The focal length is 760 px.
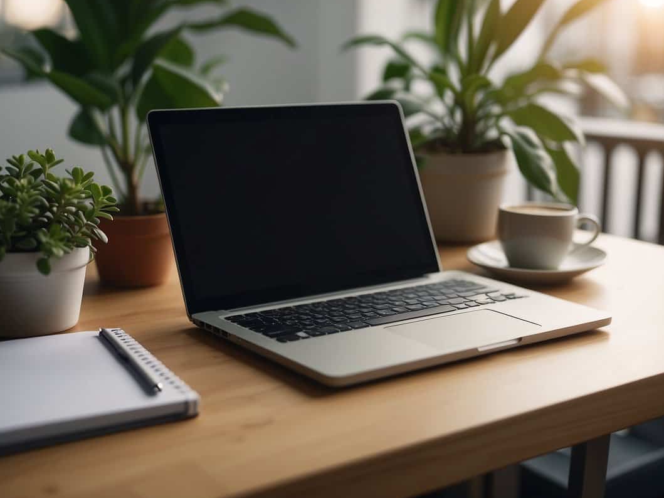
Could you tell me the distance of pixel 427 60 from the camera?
2833mm

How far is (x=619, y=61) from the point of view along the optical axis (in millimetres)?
6447

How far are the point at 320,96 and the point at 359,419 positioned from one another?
2226 mm

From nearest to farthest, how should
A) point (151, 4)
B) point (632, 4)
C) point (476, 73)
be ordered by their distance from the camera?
point (151, 4) < point (476, 73) < point (632, 4)

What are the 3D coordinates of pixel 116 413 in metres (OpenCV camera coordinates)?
(-0.16, 0.13, 0.58)

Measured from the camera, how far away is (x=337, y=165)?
975 mm

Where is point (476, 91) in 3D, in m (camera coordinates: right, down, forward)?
(0.24, -0.26, 1.25)

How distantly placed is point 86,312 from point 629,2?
6208 mm

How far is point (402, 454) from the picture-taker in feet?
1.85

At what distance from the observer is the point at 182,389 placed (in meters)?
0.62

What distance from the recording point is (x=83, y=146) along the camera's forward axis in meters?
2.34

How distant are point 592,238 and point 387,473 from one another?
661mm

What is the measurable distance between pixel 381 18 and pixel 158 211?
5.89ft

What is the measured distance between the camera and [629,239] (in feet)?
4.32

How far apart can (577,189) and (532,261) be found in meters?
0.20

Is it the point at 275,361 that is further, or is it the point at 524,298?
the point at 524,298

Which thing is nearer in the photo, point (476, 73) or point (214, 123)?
point (214, 123)

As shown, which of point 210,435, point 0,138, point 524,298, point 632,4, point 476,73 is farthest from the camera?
point 632,4

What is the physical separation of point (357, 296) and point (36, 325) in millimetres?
355

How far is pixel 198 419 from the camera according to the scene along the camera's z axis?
0.61 m

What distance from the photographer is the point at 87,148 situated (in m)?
2.39

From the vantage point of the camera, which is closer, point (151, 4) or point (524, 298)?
point (524, 298)

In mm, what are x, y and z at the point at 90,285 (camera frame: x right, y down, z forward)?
(-322, 48, 1012)
